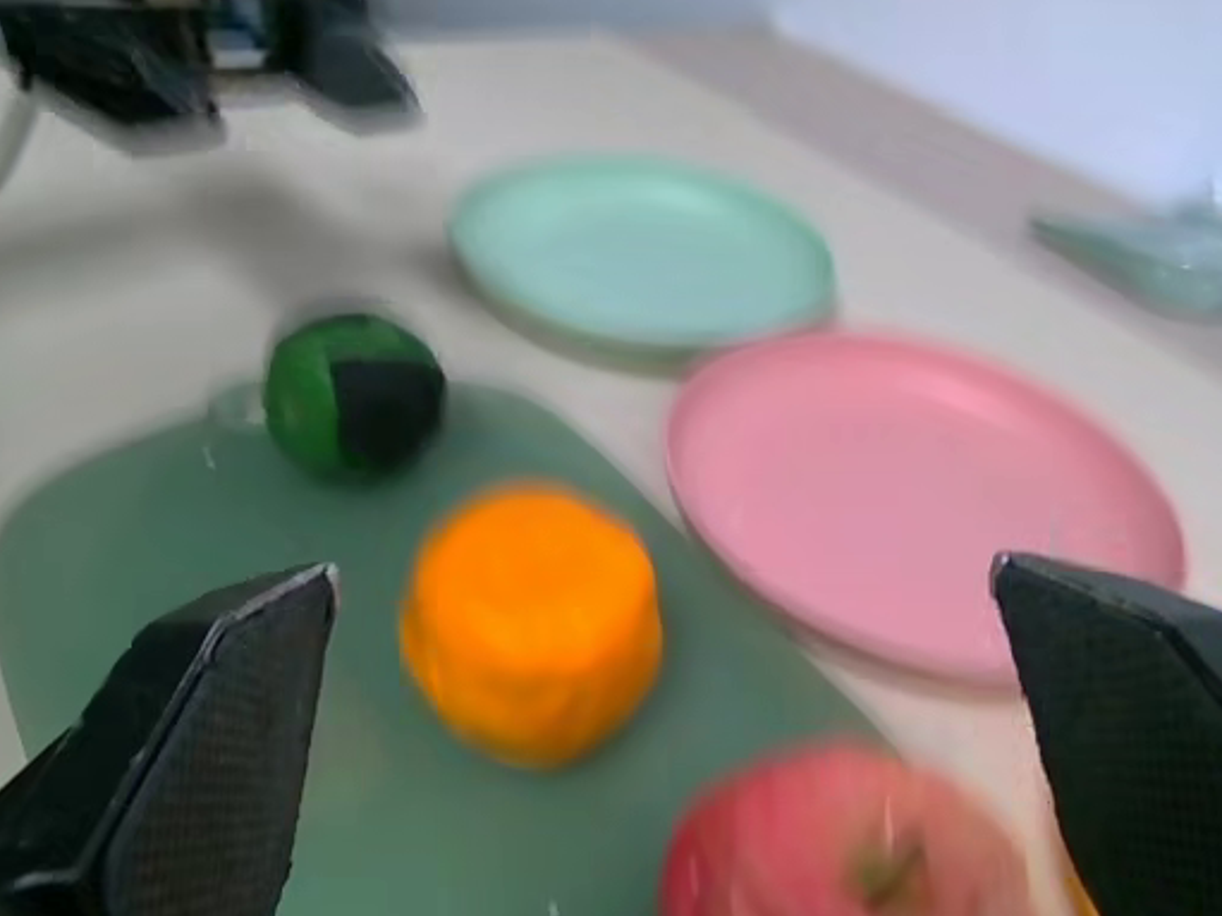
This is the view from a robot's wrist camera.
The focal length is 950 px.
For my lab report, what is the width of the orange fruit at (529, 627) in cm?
6.6
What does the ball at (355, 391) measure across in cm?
6.0
